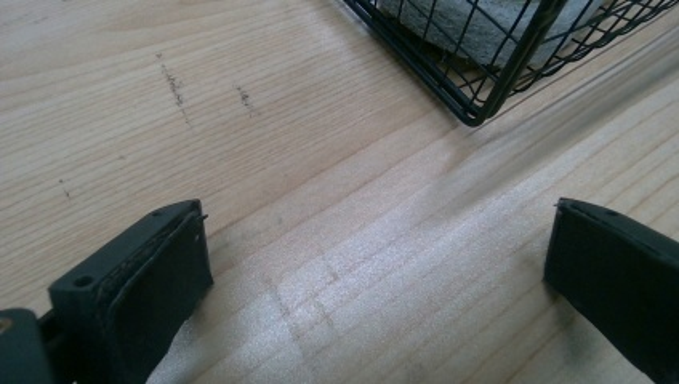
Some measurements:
The spot at pixel (221, 93) is how far from the camera?
a) 12.9 centimeters b) 27.7 centimeters
a
The spot at pixel (241, 79) is how far from the camera?
a) 13.2 centimeters b) 4.2 centimeters c) 2.4 centimeters d) 7.5 centimeters
a
The spot at pixel (389, 304) is how far from the camera?
a) 5.1 centimeters b) 2.7 centimeters c) 9.5 centimeters
c
The spot at pixel (532, 356) is how far from the camera?
a) 6.0 centimeters b) 8.9 centimeters c) 4.1 centimeters d) 13.1 centimeters
b
